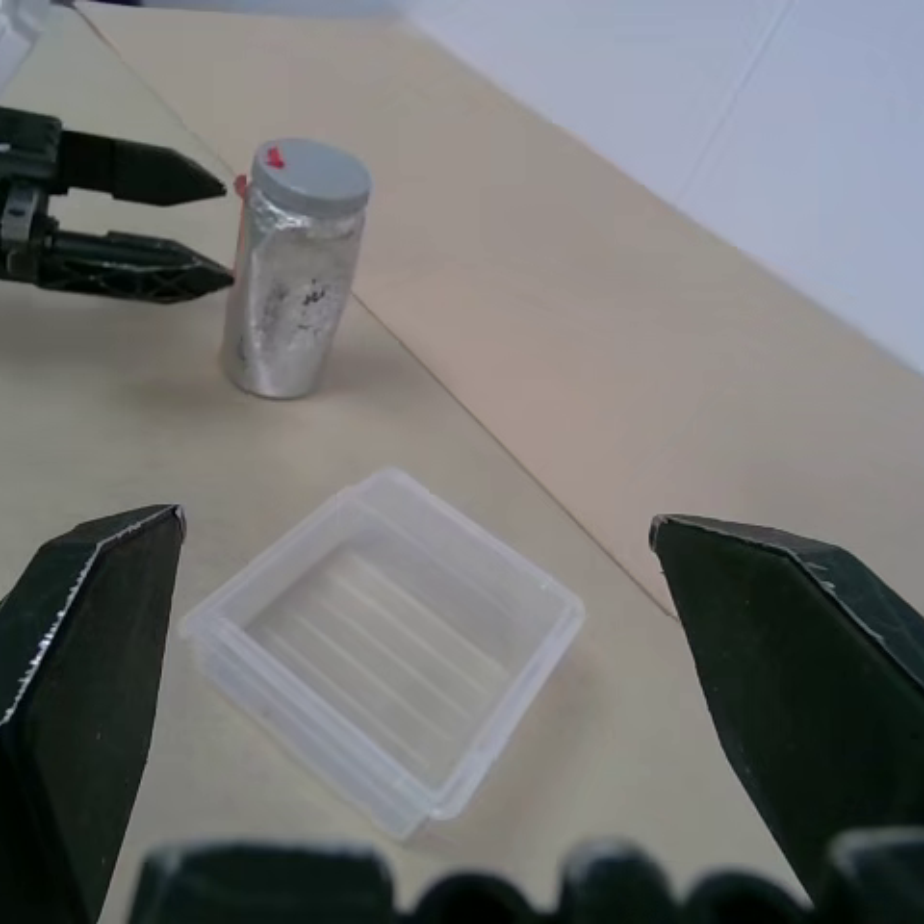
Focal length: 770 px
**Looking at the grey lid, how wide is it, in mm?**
approximately 47 mm

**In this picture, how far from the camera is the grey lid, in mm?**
approximately 306 mm

